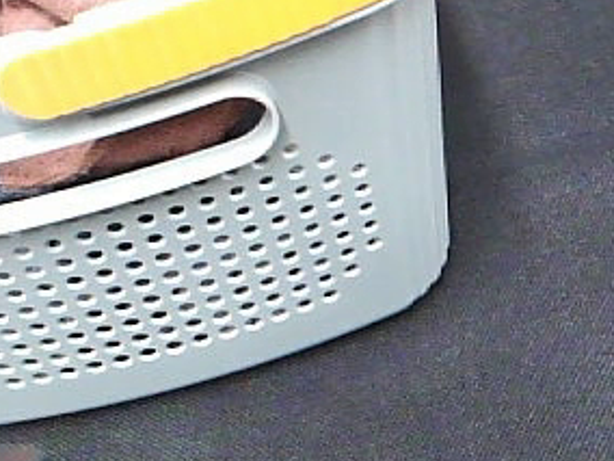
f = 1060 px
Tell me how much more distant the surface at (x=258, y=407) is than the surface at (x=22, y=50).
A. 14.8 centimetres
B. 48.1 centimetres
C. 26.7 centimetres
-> A
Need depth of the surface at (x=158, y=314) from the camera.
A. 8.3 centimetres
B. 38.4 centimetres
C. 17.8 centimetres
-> B
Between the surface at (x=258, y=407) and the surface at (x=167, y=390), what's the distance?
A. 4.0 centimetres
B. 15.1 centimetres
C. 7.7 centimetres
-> A
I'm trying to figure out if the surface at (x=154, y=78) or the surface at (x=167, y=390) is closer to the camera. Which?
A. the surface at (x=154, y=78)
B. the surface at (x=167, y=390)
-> A
